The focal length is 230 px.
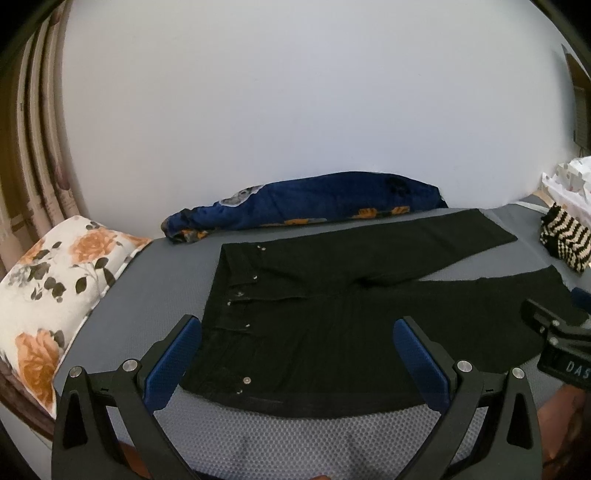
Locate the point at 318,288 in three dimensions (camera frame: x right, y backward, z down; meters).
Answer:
(0.038, -0.379, 0.066)

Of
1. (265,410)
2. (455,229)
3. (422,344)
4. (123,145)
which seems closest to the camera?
(422,344)

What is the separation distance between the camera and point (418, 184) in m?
0.572

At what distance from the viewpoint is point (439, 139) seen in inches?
21.07

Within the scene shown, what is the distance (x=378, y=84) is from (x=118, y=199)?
0.980m

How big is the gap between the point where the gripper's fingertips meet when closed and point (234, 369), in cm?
20.0

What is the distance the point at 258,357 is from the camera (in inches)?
10.97

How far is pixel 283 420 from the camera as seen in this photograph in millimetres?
204

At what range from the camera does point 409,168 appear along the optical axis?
0.594m

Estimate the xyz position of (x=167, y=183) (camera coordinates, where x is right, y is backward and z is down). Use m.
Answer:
(-0.425, -0.643, -0.218)

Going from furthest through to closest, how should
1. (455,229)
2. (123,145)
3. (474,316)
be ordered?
(123,145) > (455,229) > (474,316)

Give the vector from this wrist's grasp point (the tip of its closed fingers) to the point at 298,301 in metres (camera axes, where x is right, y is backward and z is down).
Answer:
(0.004, -0.230, 0.050)

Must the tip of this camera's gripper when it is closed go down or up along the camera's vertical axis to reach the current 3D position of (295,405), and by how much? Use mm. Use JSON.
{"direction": "down", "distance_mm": 145}

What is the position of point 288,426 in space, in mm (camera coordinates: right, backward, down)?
(-8, -197, 199)

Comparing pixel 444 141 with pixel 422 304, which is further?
pixel 444 141

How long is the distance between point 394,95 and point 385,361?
2.114 feet

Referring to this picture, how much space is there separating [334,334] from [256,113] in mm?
570

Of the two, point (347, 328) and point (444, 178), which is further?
point (444, 178)

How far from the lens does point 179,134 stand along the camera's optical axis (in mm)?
561

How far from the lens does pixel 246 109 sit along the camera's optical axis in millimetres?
530

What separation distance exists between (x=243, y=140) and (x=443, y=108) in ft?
2.031

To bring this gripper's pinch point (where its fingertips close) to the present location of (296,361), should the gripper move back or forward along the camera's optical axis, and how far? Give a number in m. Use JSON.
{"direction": "forward", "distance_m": 0.138}

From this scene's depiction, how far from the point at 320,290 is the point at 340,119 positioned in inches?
18.16

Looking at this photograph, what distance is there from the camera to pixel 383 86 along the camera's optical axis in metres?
0.475

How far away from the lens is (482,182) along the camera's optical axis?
0.581 m

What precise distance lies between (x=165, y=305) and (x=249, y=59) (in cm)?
65.2

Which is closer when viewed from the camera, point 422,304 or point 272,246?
point 422,304
